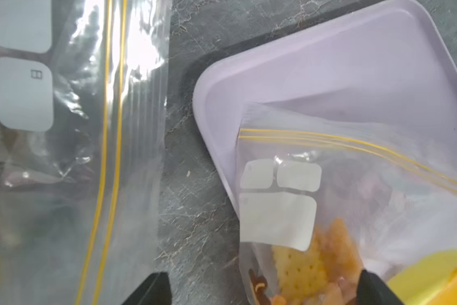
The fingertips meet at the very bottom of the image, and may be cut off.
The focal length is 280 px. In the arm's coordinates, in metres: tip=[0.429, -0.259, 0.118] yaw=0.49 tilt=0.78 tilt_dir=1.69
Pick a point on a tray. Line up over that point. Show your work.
Tray: pixel (374, 66)
Spot straight below the gripper: (210, 250)
Error right in the picture ≈ 0.151 m
Error up in the picture ≈ 0.149 m
Picture right, in the arm's axes = (cos(yaw), sin(yaw)) = (cos(0.49), sin(0.49)) = (0.882, 0.471)
Picture up, in the arm's axes = (-sin(yaw), cos(yaw)) = (-0.471, 0.882)
Move = error right × picture right + error up × picture up = 0.151 × (0.882, 0.471) + 0.149 × (-0.471, 0.882) = (0.063, 0.203) m
Goal = tip + move = (0.429, -0.259) + (0.063, 0.203) = (0.492, -0.056) m
Distance to move = √(0.063² + 0.203²) = 0.213 m
Lined up before the move (within 0.02 m)? 0.213 ≥ 0.02, so no
